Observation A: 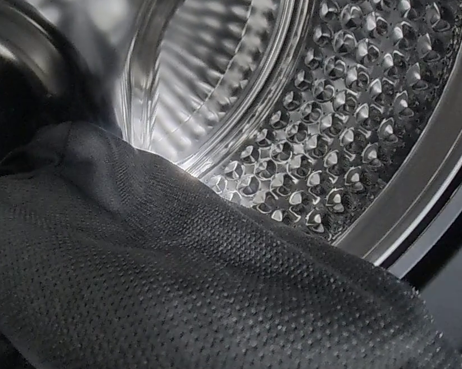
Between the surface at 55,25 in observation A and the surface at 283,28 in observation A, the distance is 0.263 m.
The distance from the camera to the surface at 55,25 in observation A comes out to 0.170 m.
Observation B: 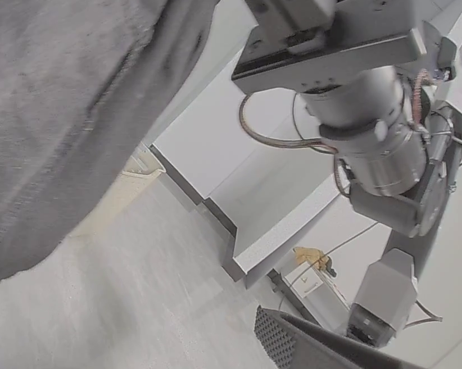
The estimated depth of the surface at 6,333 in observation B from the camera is 0.438 m.
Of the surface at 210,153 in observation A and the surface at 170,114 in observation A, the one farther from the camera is the surface at 210,153 in observation A.
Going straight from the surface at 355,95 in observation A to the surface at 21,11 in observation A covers 0.312 m.
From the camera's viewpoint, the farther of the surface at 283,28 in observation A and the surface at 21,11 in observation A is the surface at 283,28 in observation A.
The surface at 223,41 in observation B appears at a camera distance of 2.062 m.
